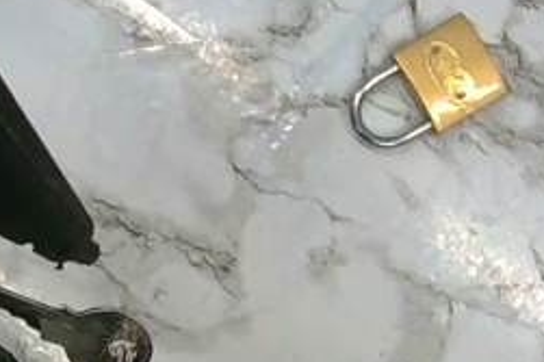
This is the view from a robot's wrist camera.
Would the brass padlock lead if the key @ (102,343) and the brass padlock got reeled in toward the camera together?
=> No.
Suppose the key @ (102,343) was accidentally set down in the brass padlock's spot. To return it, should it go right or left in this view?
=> Left.
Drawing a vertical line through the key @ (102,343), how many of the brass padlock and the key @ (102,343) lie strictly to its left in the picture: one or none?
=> None.
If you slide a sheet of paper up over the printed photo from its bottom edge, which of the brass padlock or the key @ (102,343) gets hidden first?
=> The key.
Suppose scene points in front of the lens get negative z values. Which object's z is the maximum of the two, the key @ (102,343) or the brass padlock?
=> The key.
